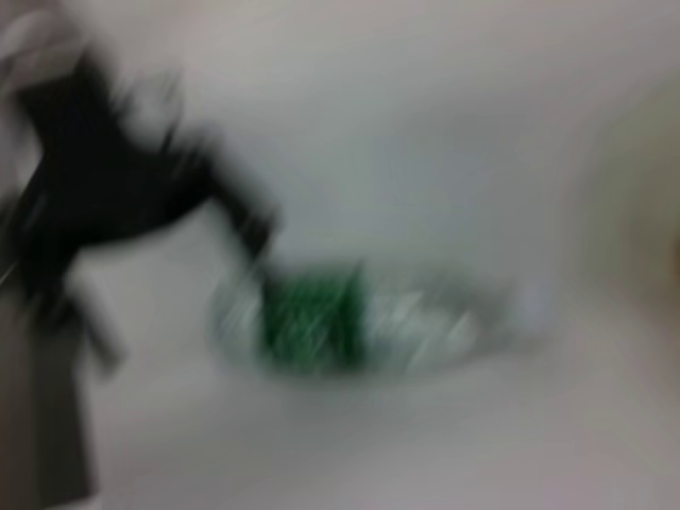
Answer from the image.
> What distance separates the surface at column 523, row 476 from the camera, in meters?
Roughly 0.321 meters from the viewpoint.
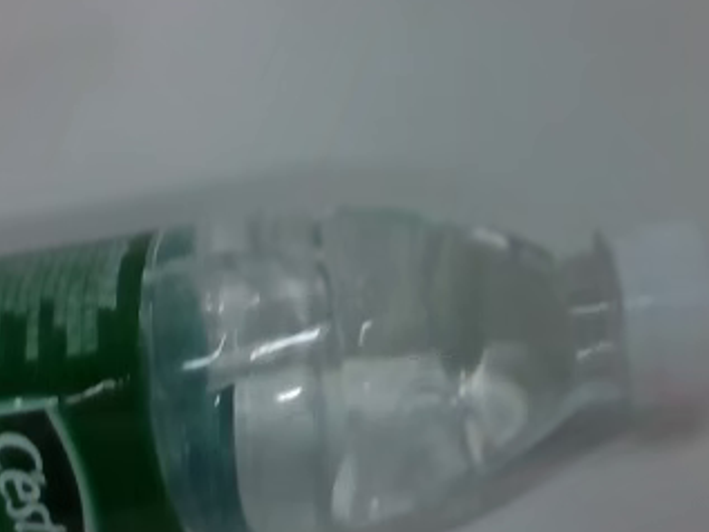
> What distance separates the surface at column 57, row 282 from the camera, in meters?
Roughly 0.231 meters from the viewpoint.
